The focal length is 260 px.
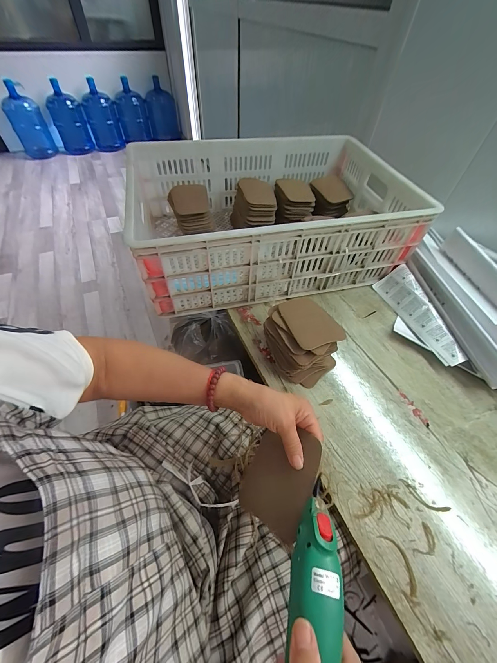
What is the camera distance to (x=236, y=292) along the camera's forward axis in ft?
1.968

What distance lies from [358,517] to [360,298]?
0.450 m

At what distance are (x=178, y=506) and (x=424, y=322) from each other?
0.568 meters

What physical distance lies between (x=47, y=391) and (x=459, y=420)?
0.605 m

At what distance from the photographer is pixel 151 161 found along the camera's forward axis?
2.320 feet

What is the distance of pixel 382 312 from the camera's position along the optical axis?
601mm

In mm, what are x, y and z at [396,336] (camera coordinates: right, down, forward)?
(318, 11, 553)

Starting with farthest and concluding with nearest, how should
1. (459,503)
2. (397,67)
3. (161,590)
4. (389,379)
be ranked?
1. (397,67)
2. (389,379)
3. (459,503)
4. (161,590)

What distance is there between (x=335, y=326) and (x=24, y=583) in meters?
0.434

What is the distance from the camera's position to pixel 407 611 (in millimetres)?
300

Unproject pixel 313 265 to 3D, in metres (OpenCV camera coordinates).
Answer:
(0.140, -0.142, 0.562)

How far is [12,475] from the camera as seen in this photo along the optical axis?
0.174 meters

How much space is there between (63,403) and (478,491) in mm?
572

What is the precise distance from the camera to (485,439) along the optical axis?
1.420ft

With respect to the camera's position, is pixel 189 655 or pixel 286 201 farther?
pixel 286 201

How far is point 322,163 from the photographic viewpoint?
81.7 centimetres

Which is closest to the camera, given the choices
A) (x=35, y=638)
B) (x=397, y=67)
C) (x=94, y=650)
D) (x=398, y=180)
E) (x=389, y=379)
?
(x=35, y=638)

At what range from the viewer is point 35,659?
0.377 ft

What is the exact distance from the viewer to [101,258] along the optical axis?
5.499 feet

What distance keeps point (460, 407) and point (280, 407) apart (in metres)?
0.386

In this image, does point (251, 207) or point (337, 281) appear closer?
point (337, 281)

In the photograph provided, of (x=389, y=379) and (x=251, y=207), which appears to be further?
(x=251, y=207)

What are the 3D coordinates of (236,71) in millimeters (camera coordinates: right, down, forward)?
(-60, -1306, 1332)
